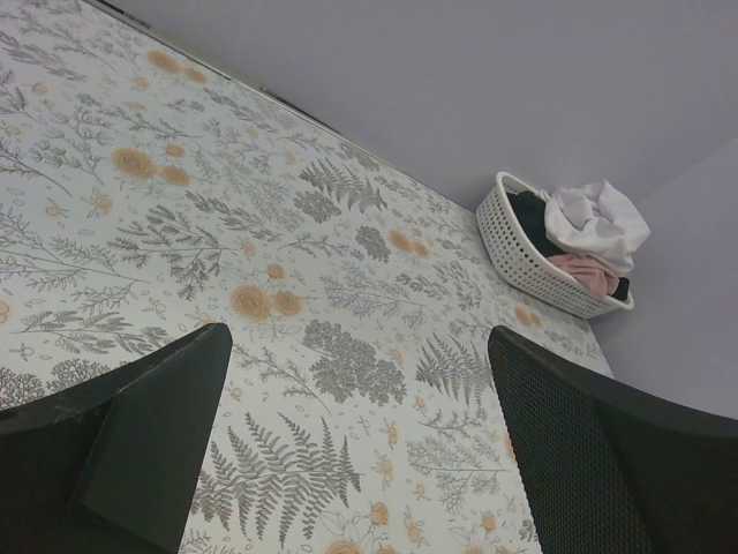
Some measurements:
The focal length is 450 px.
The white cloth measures 20.2cm across.
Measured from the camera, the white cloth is 78.1cm away.
